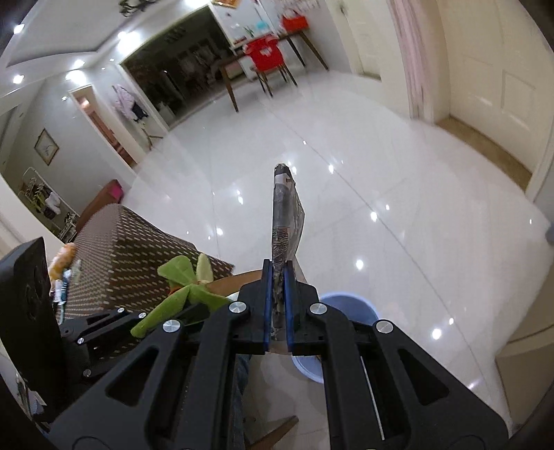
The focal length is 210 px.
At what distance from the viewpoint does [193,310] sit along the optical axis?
0.137m

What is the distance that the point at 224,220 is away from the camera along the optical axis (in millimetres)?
1311

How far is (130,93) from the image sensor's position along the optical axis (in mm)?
3023

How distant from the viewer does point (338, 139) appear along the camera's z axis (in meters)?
1.369

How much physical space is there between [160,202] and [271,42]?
224.4 centimetres

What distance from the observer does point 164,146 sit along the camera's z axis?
10.829ft

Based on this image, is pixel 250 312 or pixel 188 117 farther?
pixel 188 117

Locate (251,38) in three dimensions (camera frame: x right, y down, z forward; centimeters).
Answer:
(-50.7, -345.1, 311.9)

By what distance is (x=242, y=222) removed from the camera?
1236 mm

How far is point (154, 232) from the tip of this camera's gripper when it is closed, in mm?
275

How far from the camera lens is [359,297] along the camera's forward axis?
0.472 meters

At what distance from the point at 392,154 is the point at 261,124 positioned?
137.4 centimetres

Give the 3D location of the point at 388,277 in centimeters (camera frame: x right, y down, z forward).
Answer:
(42.3, 24.1, 71.6)

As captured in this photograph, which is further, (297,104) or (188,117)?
(188,117)

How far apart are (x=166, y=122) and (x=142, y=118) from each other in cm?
73.9

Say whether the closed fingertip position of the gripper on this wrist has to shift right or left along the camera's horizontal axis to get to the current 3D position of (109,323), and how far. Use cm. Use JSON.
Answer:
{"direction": "left", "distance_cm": 14.1}

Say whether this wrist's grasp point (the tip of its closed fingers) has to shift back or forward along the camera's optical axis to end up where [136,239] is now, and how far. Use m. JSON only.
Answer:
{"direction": "forward", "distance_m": 0.129}

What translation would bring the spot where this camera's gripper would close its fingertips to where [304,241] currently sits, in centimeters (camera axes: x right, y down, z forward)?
(12.4, 9.1, 85.1)

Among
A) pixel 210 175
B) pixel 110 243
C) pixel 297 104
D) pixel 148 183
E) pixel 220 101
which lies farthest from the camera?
pixel 220 101

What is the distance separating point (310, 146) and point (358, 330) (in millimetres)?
1471

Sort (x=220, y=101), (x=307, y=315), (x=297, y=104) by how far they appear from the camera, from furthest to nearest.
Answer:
(x=220, y=101) > (x=297, y=104) > (x=307, y=315)

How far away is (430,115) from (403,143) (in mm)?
366

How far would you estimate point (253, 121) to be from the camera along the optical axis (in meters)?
2.169

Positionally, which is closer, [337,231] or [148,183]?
[337,231]

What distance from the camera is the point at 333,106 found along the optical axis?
5.571ft

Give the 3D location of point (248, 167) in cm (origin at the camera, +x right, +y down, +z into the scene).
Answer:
(-22.5, -35.3, 159.1)

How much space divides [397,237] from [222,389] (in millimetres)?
913
